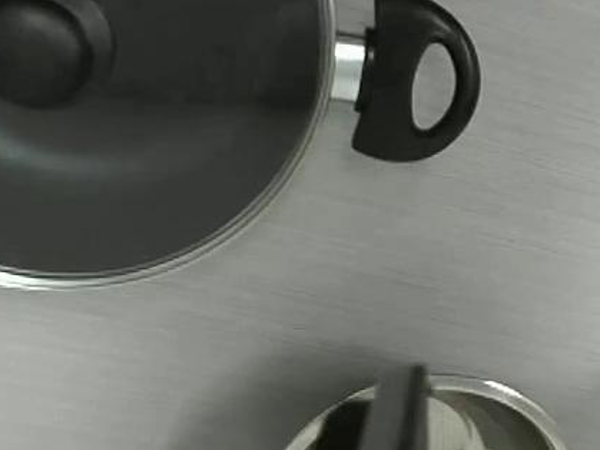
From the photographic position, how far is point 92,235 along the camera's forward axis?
1.730 ft

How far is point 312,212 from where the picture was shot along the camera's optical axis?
2.073ft

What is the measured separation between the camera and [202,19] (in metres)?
0.490

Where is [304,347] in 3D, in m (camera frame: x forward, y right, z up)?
(0.664, 0.004, -0.076)

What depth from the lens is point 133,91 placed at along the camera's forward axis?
0.507 meters

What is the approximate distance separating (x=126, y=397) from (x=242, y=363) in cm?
7.3

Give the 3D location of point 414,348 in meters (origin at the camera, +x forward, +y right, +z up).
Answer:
(0.664, 0.072, -0.079)

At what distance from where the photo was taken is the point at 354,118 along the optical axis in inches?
23.91

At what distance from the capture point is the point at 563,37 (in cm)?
59.0

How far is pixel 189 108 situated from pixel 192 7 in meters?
0.046

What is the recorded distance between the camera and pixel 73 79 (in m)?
0.442

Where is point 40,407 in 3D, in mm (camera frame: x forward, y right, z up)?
(677, -153, -112)

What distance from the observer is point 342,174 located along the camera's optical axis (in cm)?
62.3

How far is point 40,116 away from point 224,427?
0.823 feet

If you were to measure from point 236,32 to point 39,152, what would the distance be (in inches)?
4.38

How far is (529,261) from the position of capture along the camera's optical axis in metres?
0.641

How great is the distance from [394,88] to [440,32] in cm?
3.3
